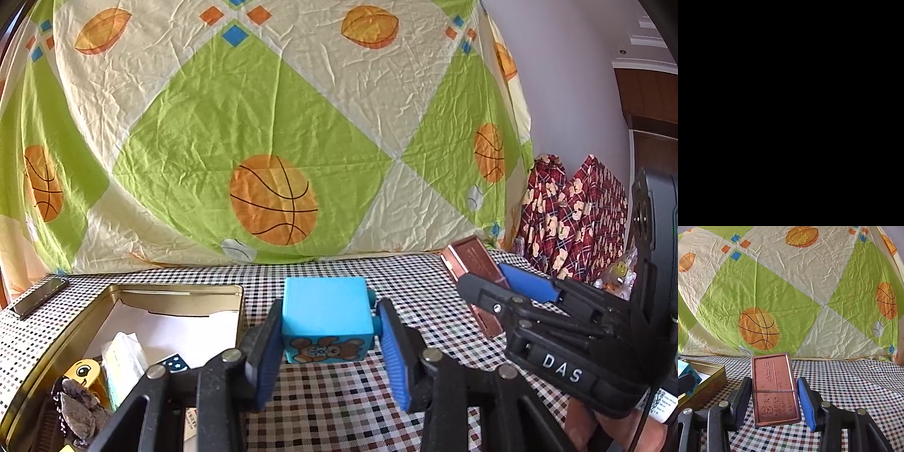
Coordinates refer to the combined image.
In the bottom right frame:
Prompt: Of the spot at (689,282) and the flat copper-colored tin at pixel (775,388), which has the smaller depth?
Response: The flat copper-colored tin at pixel (775,388)

Prompt: If I'm looking through this camera, how far away is the spot at (803,264)?
Response: 39.4 centimetres

Prompt: Tell me: the spot at (775,418) or the spot at (751,367), which is nearer the camera?
Response: The spot at (775,418)

Prompt: From where this photo was taken, how far away is the spot at (815,351)?
Response: 45.9 centimetres

Prompt: camera distance: the spot at (780,405) less than the spot at (809,242)? Return a boolean.
Response: True

Prompt: How far is the spot at (815,351) from the flat copper-colored tin at pixel (775,388)?
Response: 36.7 centimetres

